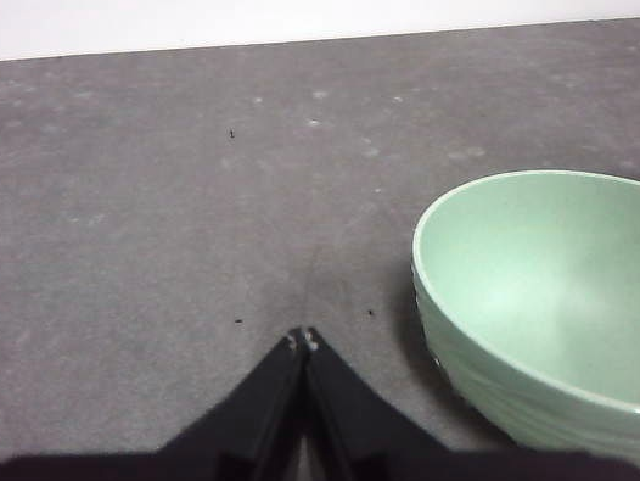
How far do you reckon the point at <67, 421> is from the point at <321, 362>, in centimeters?
19.9 cm.
How far do you reckon the point at <348, 200> is from the point at <420, 253>, in centimeters?
18.3 cm.
How far do you reckon the point at <605, 56> is from the point at <306, 269>, in centimeters?
53.1 cm.
So how far away from us is the point at <420, 253> in this picture, in centimeters?
23.7 cm.
Distance from camera: which is greater, the point at <348, 200> or the point at <91, 91>?
The point at <91, 91>.
camera to the point at <605, 56> distance pls
[centimeters]
67.1 cm.
From the camera, how far is the point at <321, 362>, in centimeters?
11.1 cm.
